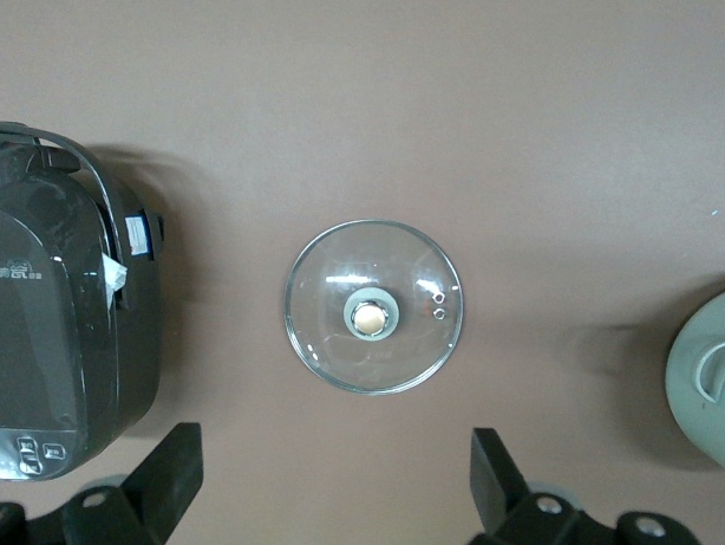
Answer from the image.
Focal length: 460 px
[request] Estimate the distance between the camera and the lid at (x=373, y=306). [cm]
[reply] That's 56.0cm.
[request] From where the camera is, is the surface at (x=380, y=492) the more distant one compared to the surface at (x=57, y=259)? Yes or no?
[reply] Yes
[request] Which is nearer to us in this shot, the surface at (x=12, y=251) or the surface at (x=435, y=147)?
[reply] The surface at (x=12, y=251) is in front.
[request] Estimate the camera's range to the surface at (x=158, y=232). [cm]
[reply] Roughly 58.8cm.
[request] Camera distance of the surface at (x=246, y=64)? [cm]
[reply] 58.4cm from the camera.
